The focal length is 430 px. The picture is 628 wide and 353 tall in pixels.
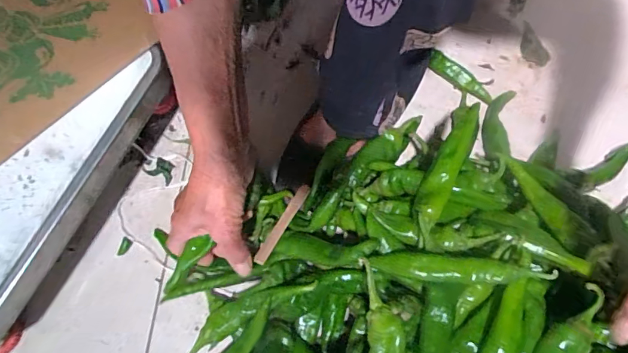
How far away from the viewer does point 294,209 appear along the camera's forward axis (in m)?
0.447

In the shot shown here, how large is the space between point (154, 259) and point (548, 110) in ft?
1.670

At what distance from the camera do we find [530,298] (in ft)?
1.104

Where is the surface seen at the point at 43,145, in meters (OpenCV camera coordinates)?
(-0.253, -0.029, 0.405)

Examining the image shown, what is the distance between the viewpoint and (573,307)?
37.2 cm

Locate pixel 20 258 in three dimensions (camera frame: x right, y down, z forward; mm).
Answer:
(-248, 69, 365)

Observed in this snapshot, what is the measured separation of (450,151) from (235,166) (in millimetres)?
190

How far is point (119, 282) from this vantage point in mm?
452

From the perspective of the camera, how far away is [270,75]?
21.64 inches

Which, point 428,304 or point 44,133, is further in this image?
point 44,133

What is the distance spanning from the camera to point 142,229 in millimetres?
474

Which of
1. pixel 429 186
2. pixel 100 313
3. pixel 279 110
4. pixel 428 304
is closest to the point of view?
pixel 428 304

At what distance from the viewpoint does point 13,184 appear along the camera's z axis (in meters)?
0.388

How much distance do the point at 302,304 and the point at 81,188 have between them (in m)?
0.232

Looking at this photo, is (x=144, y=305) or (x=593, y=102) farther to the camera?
(x=593, y=102)

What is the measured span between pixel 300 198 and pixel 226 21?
0.196 meters

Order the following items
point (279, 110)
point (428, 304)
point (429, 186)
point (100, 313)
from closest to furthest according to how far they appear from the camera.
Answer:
point (428, 304) < point (429, 186) < point (100, 313) < point (279, 110)

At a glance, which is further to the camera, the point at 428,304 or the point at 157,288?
the point at 157,288

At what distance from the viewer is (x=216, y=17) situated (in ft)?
1.013

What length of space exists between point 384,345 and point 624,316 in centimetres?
16.6

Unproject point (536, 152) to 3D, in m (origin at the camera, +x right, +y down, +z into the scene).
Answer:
(0.273, -0.029, 0.532)

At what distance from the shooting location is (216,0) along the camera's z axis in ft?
0.998

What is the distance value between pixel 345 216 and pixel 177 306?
0.199 m
